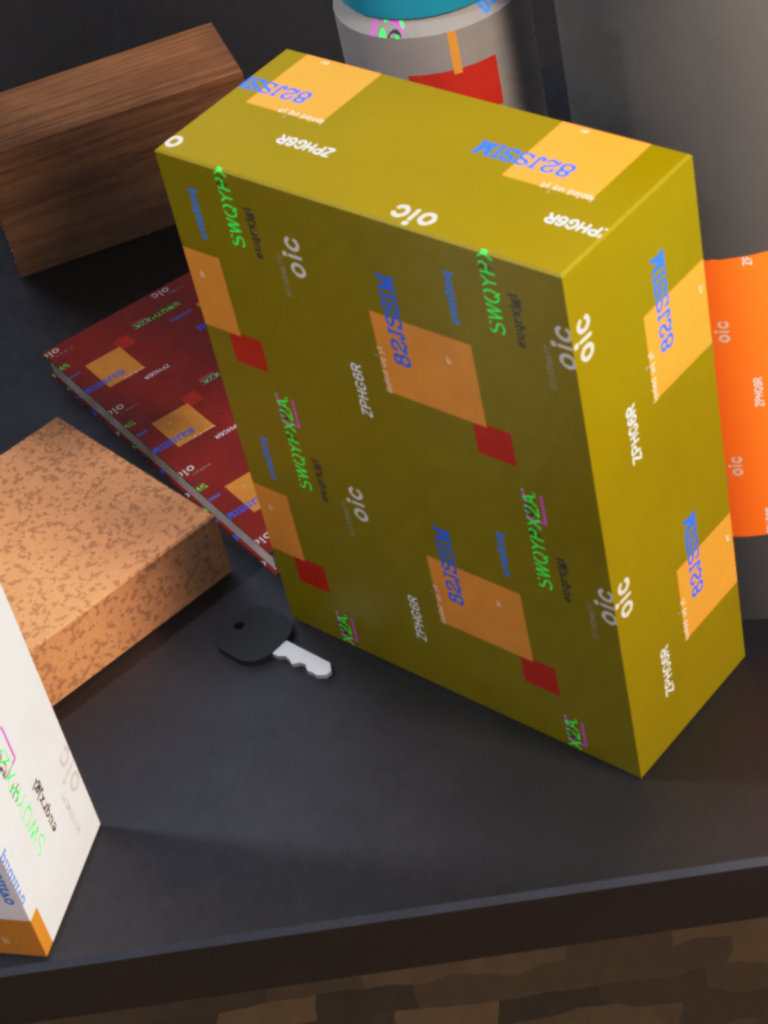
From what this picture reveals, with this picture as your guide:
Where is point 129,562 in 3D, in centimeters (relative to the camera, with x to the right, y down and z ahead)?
(-9.4, 1.9, 79.7)

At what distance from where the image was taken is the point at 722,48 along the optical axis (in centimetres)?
61.0

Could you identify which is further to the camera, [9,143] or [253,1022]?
[253,1022]

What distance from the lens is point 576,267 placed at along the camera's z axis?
585 mm

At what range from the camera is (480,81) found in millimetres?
896

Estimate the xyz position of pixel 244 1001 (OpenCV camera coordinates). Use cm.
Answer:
(-11.4, 40.0, 177.3)

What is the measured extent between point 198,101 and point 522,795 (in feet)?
1.330

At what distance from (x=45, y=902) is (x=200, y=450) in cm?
22.6

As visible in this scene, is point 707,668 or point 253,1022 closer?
point 707,668

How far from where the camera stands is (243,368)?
2.347 ft

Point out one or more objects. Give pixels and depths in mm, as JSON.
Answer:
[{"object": "key", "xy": [266, 641], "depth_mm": 793}]

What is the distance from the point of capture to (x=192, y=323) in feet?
3.064

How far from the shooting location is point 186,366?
35.89 inches

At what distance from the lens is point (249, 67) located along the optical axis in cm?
143.8

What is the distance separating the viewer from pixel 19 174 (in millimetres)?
975

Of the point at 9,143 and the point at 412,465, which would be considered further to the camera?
the point at 9,143

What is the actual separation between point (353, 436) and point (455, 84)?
0.823 feet

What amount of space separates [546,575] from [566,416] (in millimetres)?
74
